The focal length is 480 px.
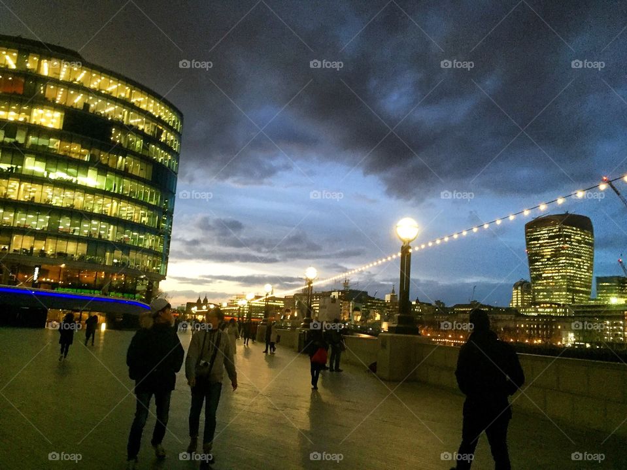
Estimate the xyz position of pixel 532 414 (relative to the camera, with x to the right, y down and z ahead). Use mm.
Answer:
(4277, 3499, 9426)

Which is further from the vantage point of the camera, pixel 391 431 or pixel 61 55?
pixel 61 55

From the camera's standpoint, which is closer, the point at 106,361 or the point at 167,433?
the point at 167,433

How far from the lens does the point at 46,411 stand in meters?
7.10

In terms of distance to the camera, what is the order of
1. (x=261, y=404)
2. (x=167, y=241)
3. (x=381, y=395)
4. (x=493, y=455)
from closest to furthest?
(x=493, y=455), (x=261, y=404), (x=381, y=395), (x=167, y=241)

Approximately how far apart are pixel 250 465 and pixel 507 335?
18374mm

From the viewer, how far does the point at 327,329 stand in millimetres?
17452

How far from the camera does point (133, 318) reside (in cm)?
5417

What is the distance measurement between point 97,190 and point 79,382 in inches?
2207

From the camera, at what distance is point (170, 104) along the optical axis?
72455 millimetres

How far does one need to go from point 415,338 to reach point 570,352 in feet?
15.1

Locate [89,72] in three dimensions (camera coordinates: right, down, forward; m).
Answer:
(-28.60, -20.74, 61.80)

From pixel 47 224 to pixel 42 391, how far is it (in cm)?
5580

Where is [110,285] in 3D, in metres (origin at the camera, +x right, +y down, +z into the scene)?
(-26.09, 6.47, 61.99)

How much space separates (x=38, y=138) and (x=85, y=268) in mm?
16441

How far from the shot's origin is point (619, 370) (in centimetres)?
775

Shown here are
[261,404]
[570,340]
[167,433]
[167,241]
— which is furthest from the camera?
[167,241]

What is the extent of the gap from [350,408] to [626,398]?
4591mm

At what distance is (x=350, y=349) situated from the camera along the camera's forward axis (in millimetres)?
20498

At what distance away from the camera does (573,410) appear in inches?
335

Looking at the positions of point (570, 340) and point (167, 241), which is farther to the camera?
point (167, 241)

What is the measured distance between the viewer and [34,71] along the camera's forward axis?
58870 mm

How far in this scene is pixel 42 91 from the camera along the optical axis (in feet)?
192
